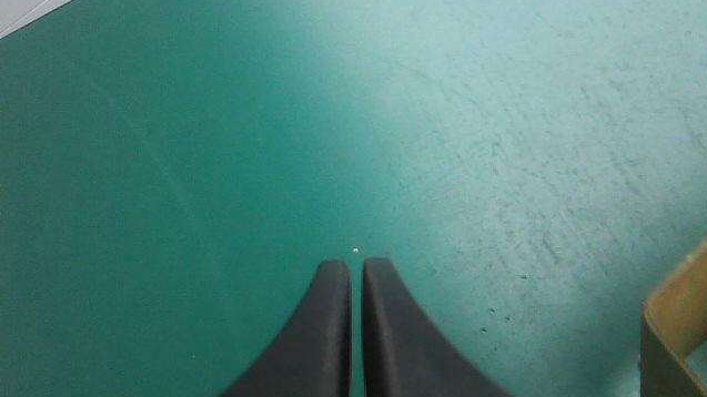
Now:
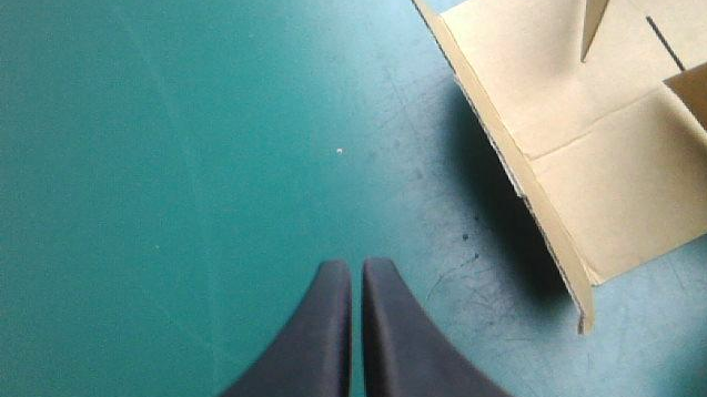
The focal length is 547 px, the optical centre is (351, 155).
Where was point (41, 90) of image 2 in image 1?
[65, 206]
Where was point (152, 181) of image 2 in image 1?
[180, 291]
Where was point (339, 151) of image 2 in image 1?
[354, 250]
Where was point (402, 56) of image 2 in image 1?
[404, 152]
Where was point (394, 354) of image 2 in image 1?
on the gripper
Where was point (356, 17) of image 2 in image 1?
[357, 116]
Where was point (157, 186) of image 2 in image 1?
[185, 296]
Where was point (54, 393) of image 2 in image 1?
out of view
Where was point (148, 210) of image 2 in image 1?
[179, 320]
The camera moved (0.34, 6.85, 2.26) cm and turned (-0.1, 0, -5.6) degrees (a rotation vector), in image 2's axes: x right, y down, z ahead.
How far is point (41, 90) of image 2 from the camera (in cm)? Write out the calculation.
Same point in image 1: (65, 206)
Lens distortion: small
Without the rotation = (65, 206) rotated by (0.1, 0, 5.6) degrees = (61, 177)
Disparity in y = 177 − 90 = 87 px
Pixels from centre = 177 − 155 = 22 px
Depth = (focal length × move down − pixels from centre × move ahead) ÷ disparity = (547 × 6.85 − 22 × 2.26) ÷ 87 = (3746.95 − 49.72) ÷ 87 = 3697.23 ÷ 87 = 42.5 cm
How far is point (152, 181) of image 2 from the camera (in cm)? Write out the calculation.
Same point in image 1: (180, 291)
Lens distortion: small
Without the rotation = (180, 291) rotated by (0.1, 0, 5.6) degrees = (168, 273)
Disparity in y = 273 − 181 = 92 px
Pixels from centre = 273 − 155 = 118 px
Depth = (focal length × move down − pixels from centre × move ahead) ÷ disparity = (547 × 6.85 − 118 × 2.26) ÷ 92 = (3746.95 − 266.68) ÷ 92 = 3480.27 ÷ 92 = 37.8 cm
